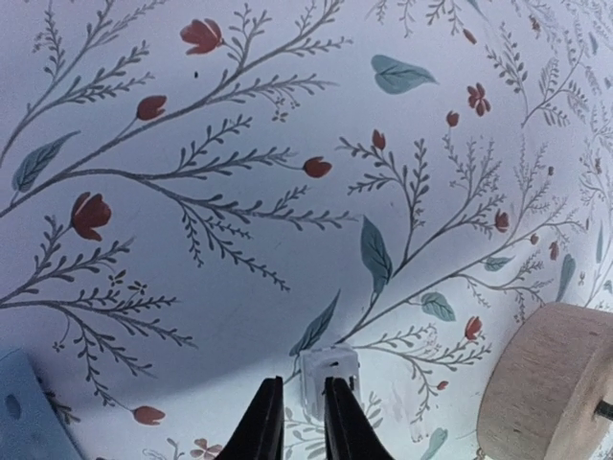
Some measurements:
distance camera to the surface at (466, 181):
5.2 in
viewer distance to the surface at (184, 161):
4.0 in
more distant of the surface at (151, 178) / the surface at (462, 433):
the surface at (462, 433)
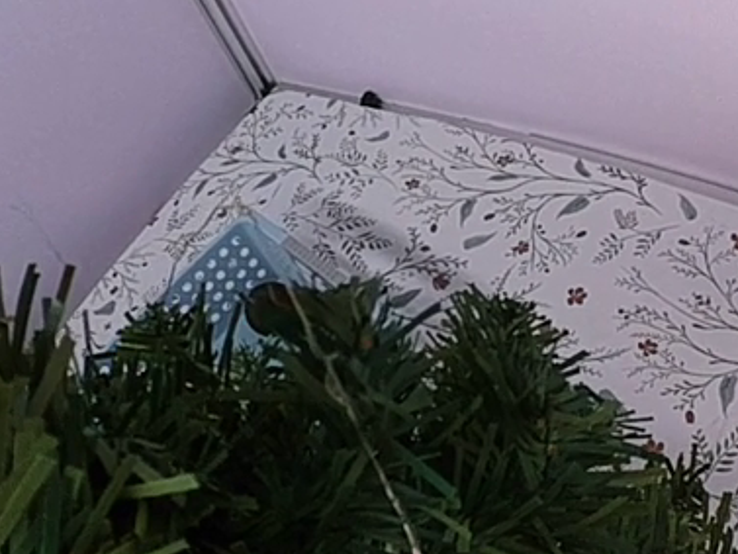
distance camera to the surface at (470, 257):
22.5 in
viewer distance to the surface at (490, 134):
25.8 in
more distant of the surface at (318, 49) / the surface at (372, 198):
the surface at (318, 49)
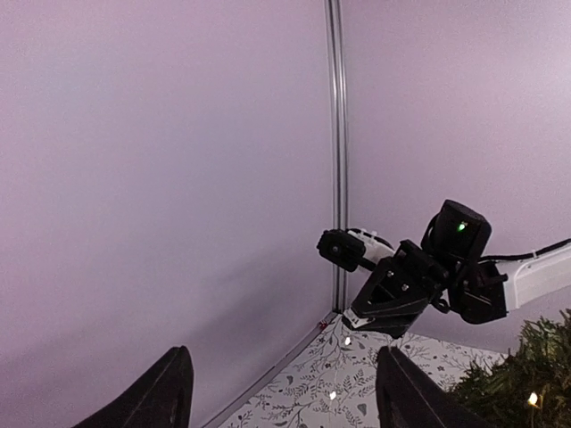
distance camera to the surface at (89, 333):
11.9 in
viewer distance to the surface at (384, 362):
3.4 in
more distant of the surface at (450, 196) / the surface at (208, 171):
the surface at (450, 196)
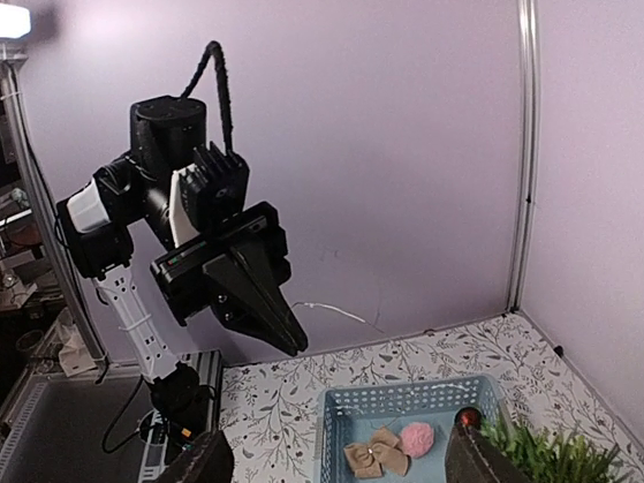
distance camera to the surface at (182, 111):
10.9 in
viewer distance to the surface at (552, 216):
28.6 in
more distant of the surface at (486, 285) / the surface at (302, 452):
the surface at (486, 285)
